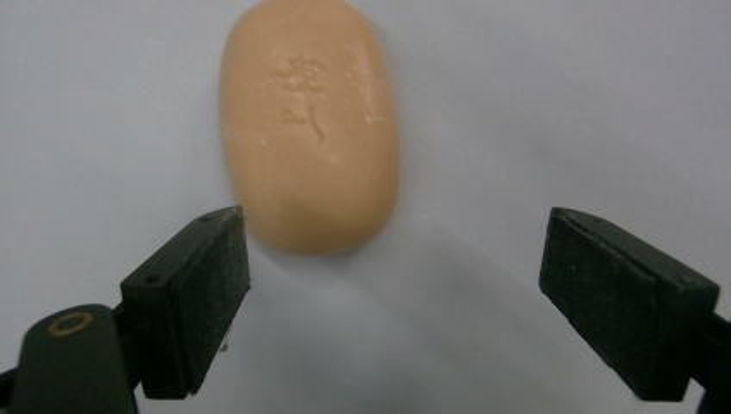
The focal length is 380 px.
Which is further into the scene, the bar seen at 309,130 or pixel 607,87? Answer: Pixel 607,87
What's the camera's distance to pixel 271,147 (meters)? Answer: 0.110 meters
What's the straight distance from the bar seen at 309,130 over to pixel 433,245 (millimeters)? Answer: 57 millimeters
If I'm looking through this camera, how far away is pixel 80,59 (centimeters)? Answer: 14.4 centimeters
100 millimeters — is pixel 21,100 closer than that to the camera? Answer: No
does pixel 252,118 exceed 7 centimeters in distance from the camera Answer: Yes
